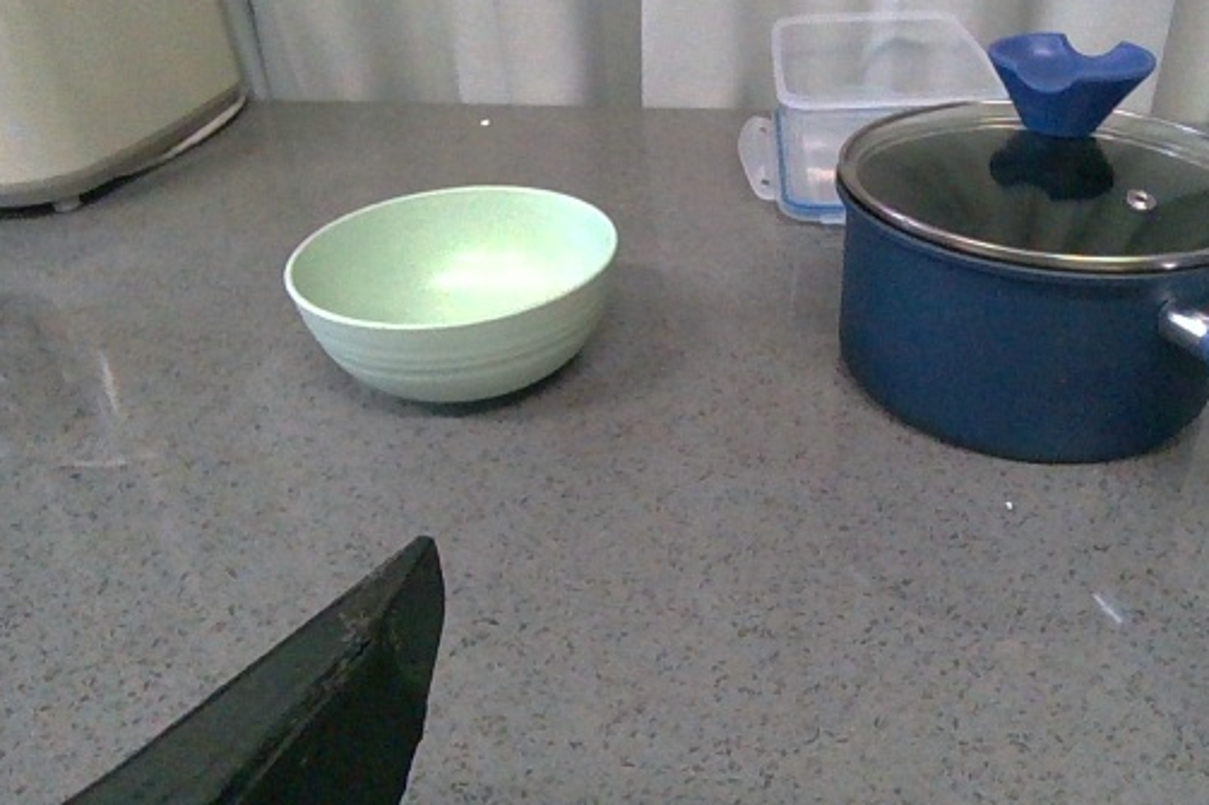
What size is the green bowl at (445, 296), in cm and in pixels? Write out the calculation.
Real span ≈ 12.1 cm
Edges: (292, 295), (606, 295)
Apparent span = 606 − 292 = 314 px
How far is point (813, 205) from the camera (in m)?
0.55
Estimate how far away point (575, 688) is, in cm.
27.0
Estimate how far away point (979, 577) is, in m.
0.31
